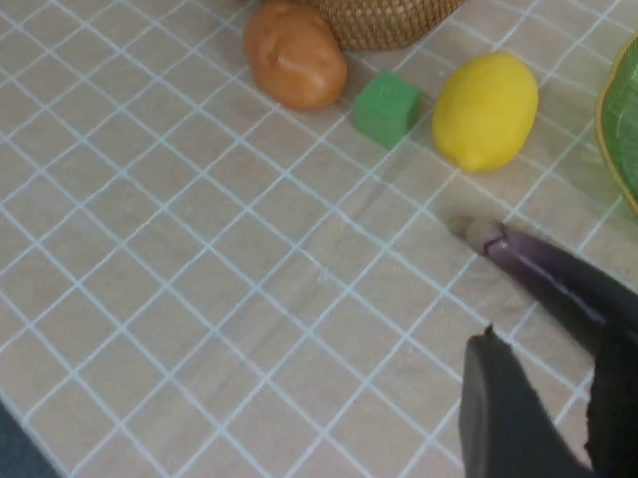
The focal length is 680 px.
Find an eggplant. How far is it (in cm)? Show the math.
Pixel: (589, 302)
Opposite edges: (551, 315), (593, 266)
Size in pixels = √((593 − 551)² + (315 − 266)²) = 65 px
Physical size ≈ 3.8 cm
Distance = focal length × physical size ÷ size in pixels = 680 × 3.8 ÷ 65 = 39.8 cm
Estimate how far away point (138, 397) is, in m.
0.42
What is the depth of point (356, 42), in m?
0.54
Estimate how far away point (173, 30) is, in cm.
58.3
